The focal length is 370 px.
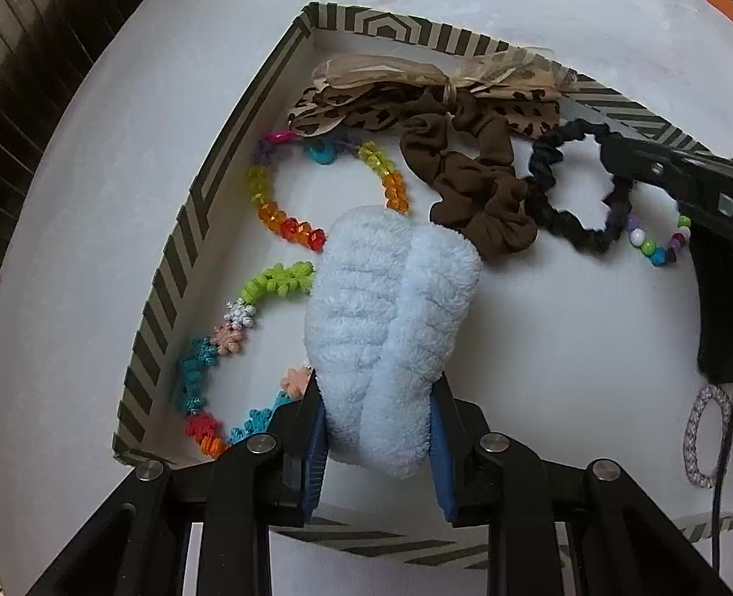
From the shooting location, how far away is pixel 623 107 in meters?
0.154

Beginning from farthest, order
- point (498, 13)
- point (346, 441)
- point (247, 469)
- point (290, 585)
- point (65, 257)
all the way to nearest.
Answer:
point (498, 13) → point (65, 257) → point (290, 585) → point (346, 441) → point (247, 469)

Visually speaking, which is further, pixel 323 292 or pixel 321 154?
pixel 321 154

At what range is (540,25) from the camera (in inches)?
7.48

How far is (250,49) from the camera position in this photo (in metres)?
0.179

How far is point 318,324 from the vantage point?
0.337ft

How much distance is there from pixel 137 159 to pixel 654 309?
288 millimetres

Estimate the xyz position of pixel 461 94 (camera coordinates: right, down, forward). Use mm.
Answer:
(42, -91, 147)

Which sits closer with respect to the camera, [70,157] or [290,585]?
[290,585]

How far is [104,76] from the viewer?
170mm

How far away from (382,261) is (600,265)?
4.97 inches

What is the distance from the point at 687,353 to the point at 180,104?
0.319 metres

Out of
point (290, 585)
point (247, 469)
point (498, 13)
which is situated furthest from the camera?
point (498, 13)

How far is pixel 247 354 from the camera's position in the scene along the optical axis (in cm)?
14.3

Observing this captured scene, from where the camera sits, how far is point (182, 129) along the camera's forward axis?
165 millimetres

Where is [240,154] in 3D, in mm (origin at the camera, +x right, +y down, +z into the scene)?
(-54, -60, 144)

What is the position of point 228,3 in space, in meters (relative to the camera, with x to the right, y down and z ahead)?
(-0.100, -0.204, 0.189)

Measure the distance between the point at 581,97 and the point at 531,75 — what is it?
0.043 metres

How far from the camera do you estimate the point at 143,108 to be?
0.167 metres

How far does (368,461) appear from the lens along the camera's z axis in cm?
10.1

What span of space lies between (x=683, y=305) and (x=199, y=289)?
251 mm

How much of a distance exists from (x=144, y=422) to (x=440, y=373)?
0.106 m

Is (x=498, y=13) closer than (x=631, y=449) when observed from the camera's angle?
No
